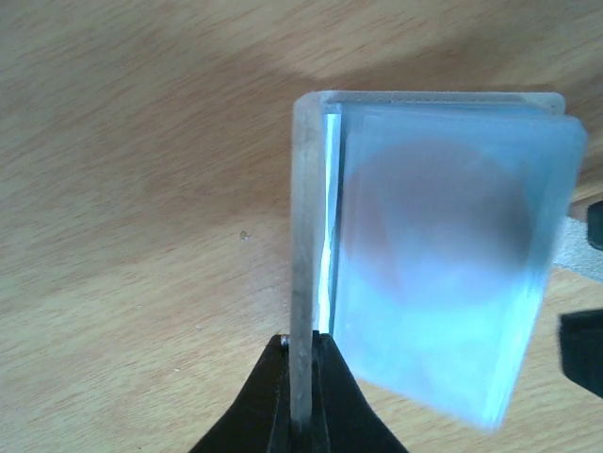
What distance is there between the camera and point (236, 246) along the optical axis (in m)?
0.138

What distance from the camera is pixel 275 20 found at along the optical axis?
0.113 m

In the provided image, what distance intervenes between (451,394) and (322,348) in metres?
0.110

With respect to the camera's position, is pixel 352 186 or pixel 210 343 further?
pixel 210 343

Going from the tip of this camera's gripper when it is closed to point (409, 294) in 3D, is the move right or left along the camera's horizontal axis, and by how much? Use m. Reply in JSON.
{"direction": "right", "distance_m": 0.040}

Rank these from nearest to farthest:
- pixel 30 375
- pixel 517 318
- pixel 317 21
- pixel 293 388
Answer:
pixel 293 388 → pixel 317 21 → pixel 517 318 → pixel 30 375

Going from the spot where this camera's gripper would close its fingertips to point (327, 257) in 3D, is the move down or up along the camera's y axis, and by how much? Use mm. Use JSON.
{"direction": "up", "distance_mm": 22}

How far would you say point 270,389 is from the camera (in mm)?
63

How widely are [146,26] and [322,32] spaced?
0.055 metres

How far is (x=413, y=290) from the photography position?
13.4 centimetres

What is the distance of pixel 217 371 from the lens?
0.156 meters

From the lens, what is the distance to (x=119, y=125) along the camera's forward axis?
12.2 cm

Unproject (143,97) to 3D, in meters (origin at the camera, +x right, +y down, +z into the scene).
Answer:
(-0.050, -0.041, 0.120)

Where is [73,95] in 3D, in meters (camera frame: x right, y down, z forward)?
(-0.073, -0.042, 0.119)

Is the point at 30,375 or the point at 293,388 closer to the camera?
the point at 293,388

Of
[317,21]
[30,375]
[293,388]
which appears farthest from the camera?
[30,375]

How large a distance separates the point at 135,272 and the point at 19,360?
6.7 centimetres

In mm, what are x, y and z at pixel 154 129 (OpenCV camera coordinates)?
(-48, -31, 123)

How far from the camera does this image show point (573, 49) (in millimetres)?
118

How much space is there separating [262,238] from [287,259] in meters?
0.013

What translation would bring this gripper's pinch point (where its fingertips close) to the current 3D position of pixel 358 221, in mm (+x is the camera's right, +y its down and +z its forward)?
(20, -35, 33)

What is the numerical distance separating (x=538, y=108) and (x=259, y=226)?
0.103 metres

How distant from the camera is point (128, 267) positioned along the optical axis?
0.139 m

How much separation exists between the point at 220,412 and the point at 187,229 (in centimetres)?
8.7

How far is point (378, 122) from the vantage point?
0.116m

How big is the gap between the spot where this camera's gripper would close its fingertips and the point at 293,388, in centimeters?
2.4

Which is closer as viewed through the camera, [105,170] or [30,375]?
[105,170]
